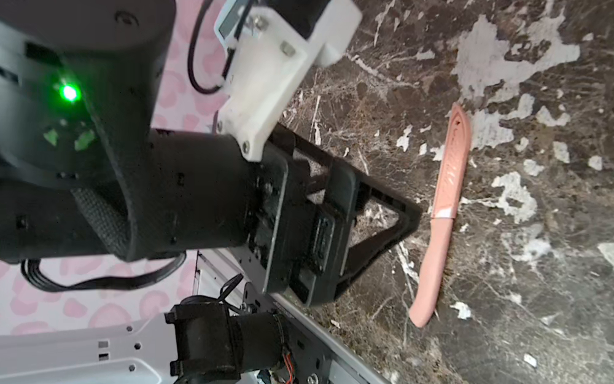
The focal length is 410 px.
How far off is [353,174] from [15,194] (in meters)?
0.130

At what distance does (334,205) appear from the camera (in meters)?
0.190

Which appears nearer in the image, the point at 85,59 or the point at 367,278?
the point at 85,59

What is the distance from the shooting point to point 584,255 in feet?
0.815

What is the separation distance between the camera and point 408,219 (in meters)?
0.221

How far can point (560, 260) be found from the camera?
0.851 feet

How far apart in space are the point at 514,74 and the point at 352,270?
192 mm

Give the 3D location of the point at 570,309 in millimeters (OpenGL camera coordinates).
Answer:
(163, -68, -254)

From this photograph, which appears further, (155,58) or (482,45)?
(482,45)

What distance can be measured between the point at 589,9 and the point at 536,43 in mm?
34

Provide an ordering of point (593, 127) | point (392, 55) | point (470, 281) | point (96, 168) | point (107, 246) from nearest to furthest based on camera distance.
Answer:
1. point (96, 168)
2. point (107, 246)
3. point (593, 127)
4. point (470, 281)
5. point (392, 55)

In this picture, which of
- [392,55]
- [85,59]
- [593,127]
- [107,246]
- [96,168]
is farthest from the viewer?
[392,55]

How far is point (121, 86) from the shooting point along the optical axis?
0.120 meters

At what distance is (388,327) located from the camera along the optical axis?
37.6 centimetres

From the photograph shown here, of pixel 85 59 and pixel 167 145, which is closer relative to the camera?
pixel 85 59

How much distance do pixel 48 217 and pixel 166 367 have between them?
284 millimetres

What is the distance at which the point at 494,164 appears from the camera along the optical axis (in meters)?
0.300

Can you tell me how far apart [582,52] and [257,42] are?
8.15 inches

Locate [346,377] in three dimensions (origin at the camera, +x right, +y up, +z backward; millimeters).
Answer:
(40, -176, -418)

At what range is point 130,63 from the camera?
117 mm

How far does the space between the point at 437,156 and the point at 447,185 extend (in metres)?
0.027

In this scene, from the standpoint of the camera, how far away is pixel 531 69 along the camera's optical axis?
0.927 ft

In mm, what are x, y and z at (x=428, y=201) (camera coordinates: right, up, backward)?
(102, -8, -348)
